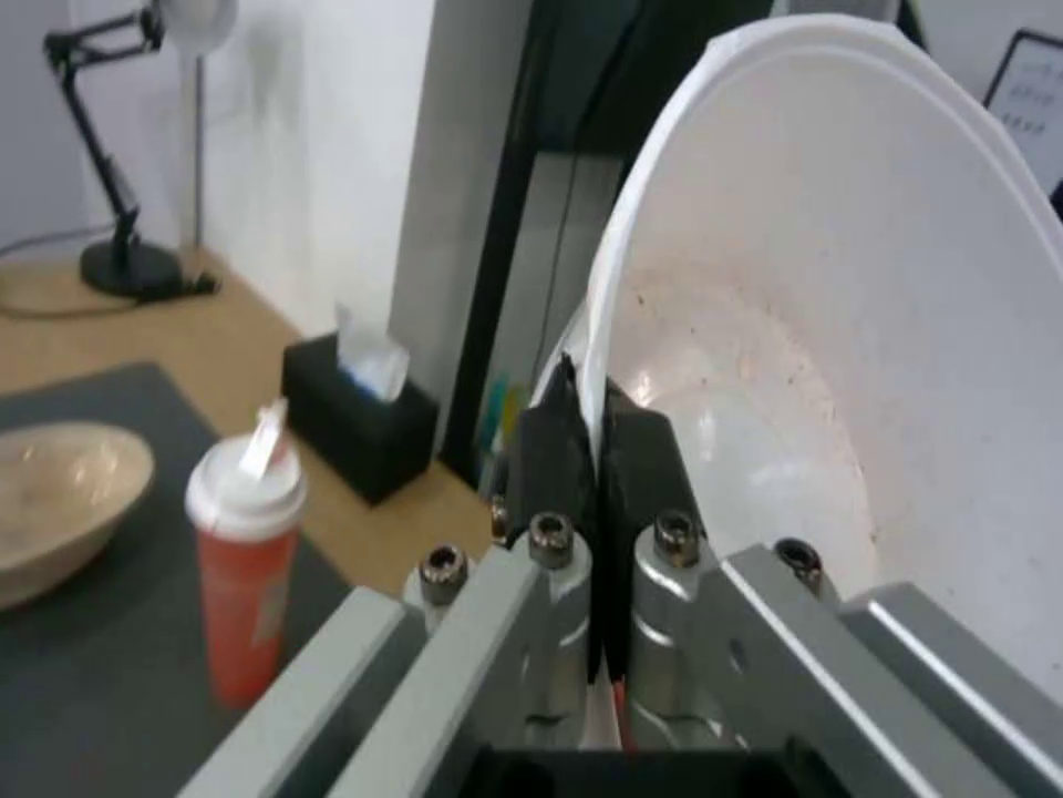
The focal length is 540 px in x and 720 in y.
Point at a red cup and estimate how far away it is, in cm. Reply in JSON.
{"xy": [245, 517], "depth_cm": 42.5}
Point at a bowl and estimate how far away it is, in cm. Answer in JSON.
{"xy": [75, 478], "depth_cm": 58.1}
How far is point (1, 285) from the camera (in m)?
0.830
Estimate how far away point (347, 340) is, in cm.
77.9
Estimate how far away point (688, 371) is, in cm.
20.2
